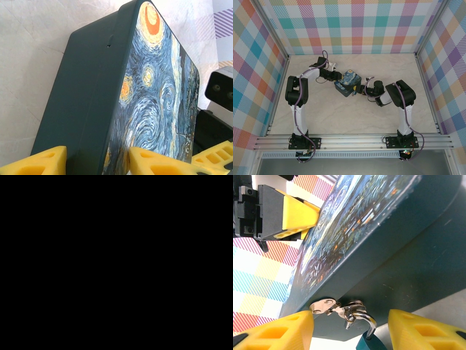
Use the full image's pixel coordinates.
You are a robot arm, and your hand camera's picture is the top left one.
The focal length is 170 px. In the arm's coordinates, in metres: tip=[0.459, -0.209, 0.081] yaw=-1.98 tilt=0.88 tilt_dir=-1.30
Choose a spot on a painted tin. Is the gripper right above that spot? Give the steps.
Painted tin: pixel (90, 87)
Going straight down, the gripper lands at: (96, 155)
Error right in the image ≈ 0.004 m
Error up in the image ≈ 0.039 m
Image right, in the arm's axes = (cos(yaw), sin(yaw)) = (cos(-1.98), sin(-1.98)) = (-0.398, -0.917)
Image up, in the arm's axes = (-sin(yaw), cos(yaw)) = (0.917, -0.398)
Move = error right · image right + error up · image up = 0.004 · (-0.398, -0.917) + 0.039 · (0.917, -0.398) = (0.034, -0.019) m
Goal = tip + move = (0.459, -0.209) + (0.034, -0.019) = (0.493, -0.228) m
Length of the move = √(0.034² + (-0.019)²) = 0.039 m
Lined up (within 0.02 m)? 0.039 ≥ 0.02, so no
